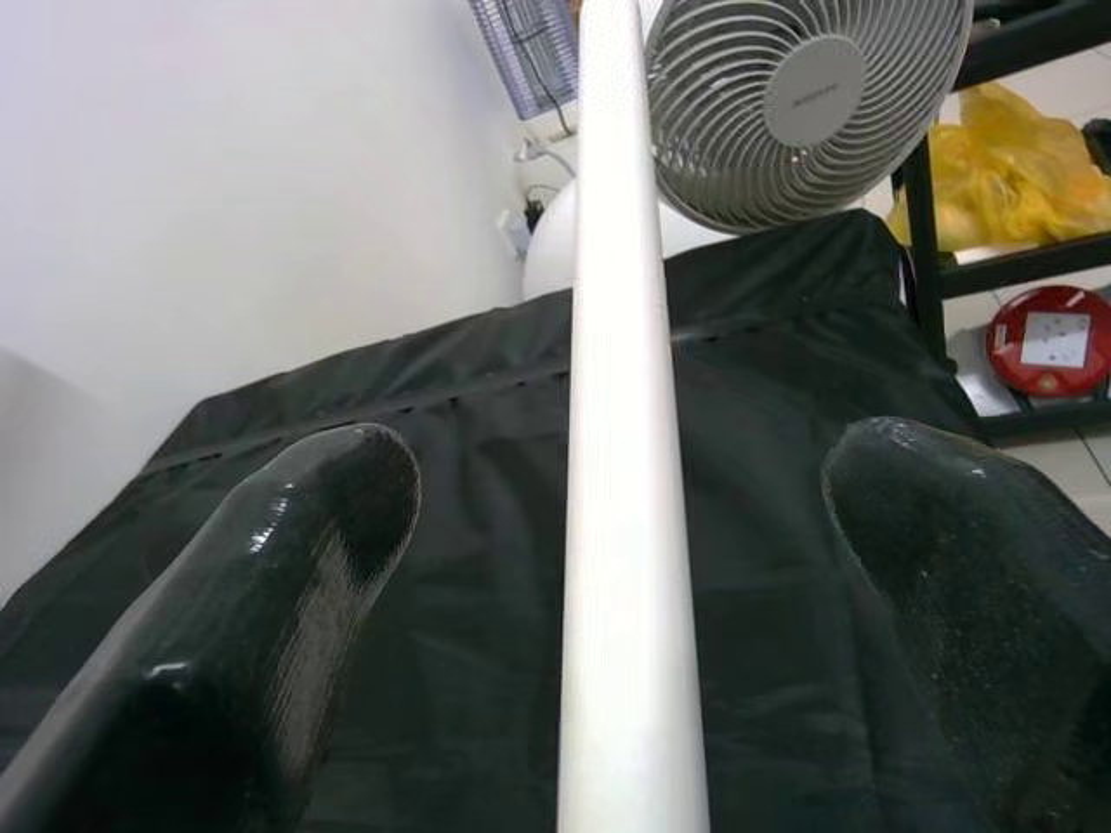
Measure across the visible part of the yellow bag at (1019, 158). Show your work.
Physical span ≈ 19.8 cm
Edges: (1014, 94), (1026, 241)
Span in pixels = √((1026 − 1014)² + (241 − 94)²) = 147 px
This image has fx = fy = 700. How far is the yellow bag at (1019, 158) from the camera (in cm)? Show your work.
Distance = focal length × physical span ÷ span in pixels = 700 × 19.8 ÷ 147 = 94.3 cm
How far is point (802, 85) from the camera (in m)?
0.47
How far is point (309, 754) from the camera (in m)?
0.07
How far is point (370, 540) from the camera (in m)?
0.09
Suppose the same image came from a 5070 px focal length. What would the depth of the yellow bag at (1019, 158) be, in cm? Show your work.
Distance = focal length × physical span ÷ span in pixels = 5070 × 19.8 ÷ 147 = 682.9 cm
